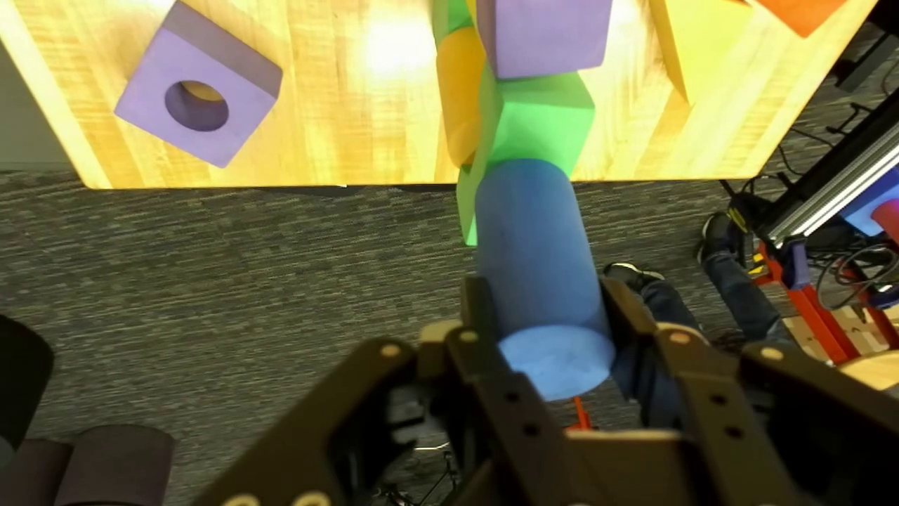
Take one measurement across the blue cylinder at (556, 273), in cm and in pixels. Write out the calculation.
Real span ≈ 3.4 cm
Edge pixels: (491, 292), (593, 264)
Span in pixels = √((593 - 491)² + (292 - 264)²) = 106 px
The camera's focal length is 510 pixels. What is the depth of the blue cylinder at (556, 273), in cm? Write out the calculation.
Depth = focal length × real span / span in pixels = 510 × 3.4 / 106 = 16.4 cm
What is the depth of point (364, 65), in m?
0.371
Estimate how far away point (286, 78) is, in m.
0.373
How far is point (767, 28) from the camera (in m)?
0.382
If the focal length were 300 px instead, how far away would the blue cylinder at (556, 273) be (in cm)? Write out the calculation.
Depth = focal length × real span / span in pixels = 300 × 3.4 / 106 = 9.6 cm
